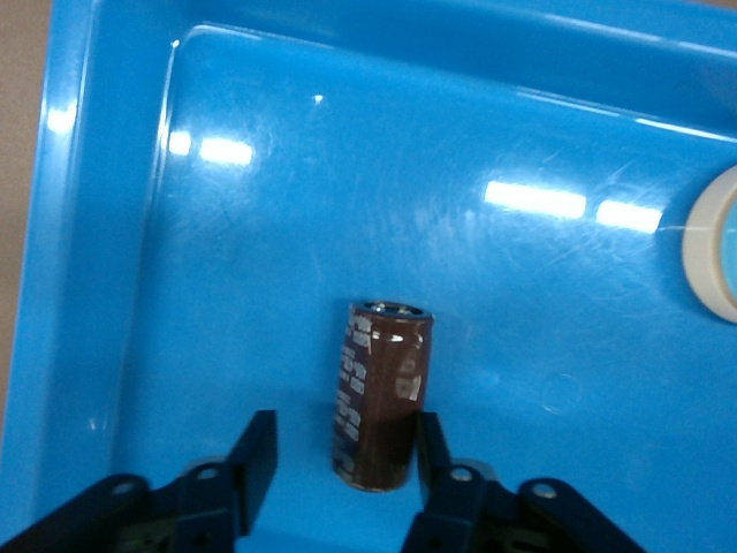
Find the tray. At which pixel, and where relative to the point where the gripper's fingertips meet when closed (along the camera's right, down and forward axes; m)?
(104, 230), offset (-0.081, -0.079, -0.013)

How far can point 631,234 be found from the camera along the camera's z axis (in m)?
0.165

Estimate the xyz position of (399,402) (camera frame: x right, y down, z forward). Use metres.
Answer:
(0.009, 0.041, 0.150)

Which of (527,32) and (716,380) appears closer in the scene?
(527,32)

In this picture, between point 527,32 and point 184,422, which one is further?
point 184,422

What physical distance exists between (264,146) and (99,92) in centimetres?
5.3

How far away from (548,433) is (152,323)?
0.161 metres

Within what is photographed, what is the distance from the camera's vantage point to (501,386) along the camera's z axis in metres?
0.173

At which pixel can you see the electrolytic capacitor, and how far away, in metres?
[381, 394], 0.149 metres

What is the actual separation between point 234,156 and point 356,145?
45 millimetres

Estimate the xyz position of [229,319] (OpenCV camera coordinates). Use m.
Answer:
(-0.055, 0.015, 0.172)

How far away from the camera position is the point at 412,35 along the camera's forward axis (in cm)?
14.8

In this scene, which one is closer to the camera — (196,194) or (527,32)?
(527,32)

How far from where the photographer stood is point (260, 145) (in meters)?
0.164

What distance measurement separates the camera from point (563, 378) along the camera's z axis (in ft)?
0.564

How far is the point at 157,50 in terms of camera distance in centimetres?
15.3

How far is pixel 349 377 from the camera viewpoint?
155 millimetres

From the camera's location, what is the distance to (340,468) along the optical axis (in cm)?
15.7
